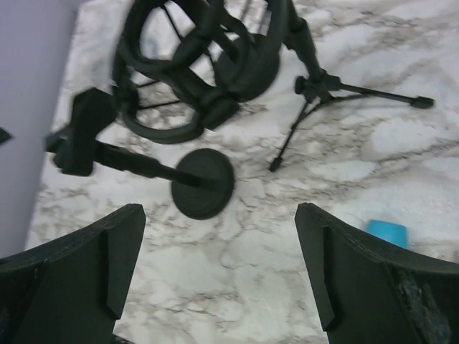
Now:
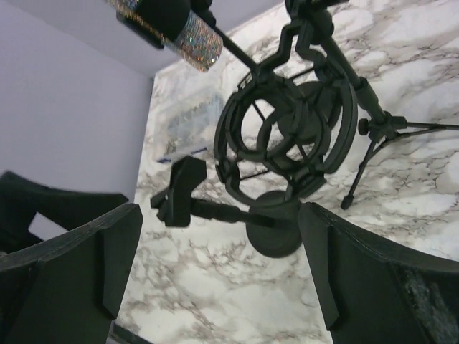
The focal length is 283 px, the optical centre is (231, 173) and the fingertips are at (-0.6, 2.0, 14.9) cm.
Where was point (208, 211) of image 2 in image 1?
[120, 160]
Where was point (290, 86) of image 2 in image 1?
out of view
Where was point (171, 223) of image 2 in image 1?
[69, 170]
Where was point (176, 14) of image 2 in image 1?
out of view
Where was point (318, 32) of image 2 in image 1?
out of view
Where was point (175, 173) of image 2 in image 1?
[76, 108]
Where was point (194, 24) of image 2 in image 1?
out of view
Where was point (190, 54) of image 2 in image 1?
out of view
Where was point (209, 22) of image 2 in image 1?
out of view
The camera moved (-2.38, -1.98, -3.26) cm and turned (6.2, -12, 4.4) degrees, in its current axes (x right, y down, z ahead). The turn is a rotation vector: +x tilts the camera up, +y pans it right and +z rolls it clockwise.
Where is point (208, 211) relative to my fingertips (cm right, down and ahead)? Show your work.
Match in image 1: (120, 160)
Lens distortion: small
With the camera's turn undone = (120, 160) rotated by (-6.2, 12, -4.4) degrees = (184, 197)
Parallax in x = 184 - 208 = -24 px
Pixels from centre = 184 - 231 = -47 px
Depth = (focal length * move right - pixels from centre * move ahead) / parallax = (283 * (-2.38) - (-47) * (-3.26)) / (-24) = (-673.54 - 153.22) / (-24) = -826.76 / (-24) = 34.4 cm
Right of the camera = (x - centre x) * depth / focal length = (208 - 231) * 34.4 / 283 = -2.8 cm
Down from the camera = (y - centre y) * depth / focal length = (211 - 173) * 34.4 / 283 = 4.6 cm
Offset = (right, down, depth) - fingertips = (-2.8, 4.6, 34.4) - (-0.6, 2.0, 14.9) = (-2.2, 2.6, 19.5) cm
Is that point where the fingertips would close? no
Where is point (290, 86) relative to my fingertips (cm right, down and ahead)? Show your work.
Match in image 1: out of view, so can't triangulate
Depth ~ 17.0 cm
Right of the camera = (x - centre x) * depth / focal length = (290 - 231) * 17.0 / 283 = 3.5 cm
Down from the camera = (y - centre y) * depth / focal length = (86 - 173) * 17.0 / 283 = -5.2 cm
Offset = (right, down, depth) - fingertips = (3.5, -5.2, 17.0) - (-0.6, 2.0, 14.9) = (4.1, -7.2, 2.1) cm
Is that point where the fingertips would close? no
